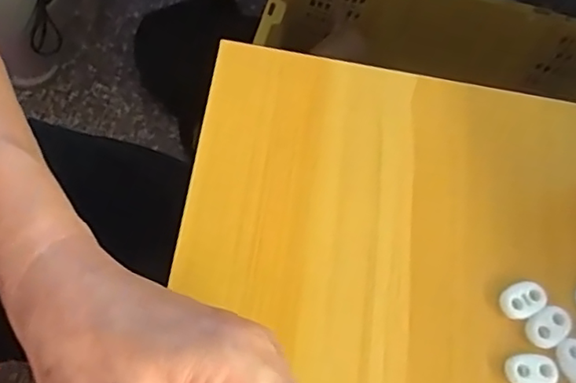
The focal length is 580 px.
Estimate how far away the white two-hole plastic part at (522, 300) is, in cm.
27.4
